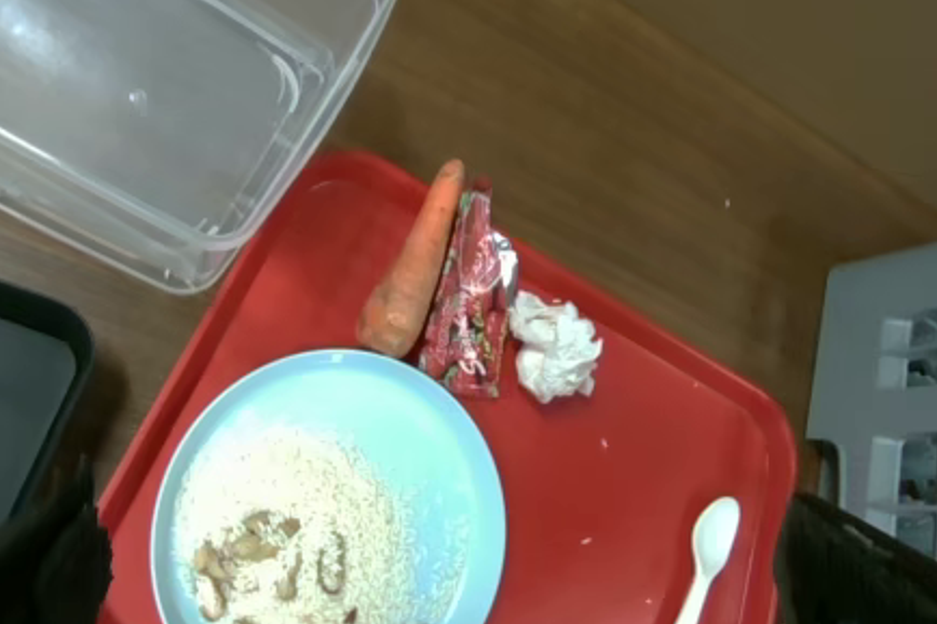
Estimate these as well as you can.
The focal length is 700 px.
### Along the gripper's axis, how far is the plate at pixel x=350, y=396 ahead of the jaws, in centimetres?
25.2

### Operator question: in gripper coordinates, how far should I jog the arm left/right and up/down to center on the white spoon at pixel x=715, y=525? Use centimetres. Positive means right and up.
(18.0, -27.4)

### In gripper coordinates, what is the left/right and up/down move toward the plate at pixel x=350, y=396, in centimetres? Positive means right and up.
(-5.1, -15.5)

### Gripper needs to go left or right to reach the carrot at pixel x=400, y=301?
left

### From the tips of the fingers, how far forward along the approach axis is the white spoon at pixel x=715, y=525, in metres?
0.273

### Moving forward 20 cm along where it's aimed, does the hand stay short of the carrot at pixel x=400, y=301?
Yes.

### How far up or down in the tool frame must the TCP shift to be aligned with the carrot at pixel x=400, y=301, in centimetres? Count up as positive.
-10.8

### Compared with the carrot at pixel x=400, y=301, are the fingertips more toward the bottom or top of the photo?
Bottom.

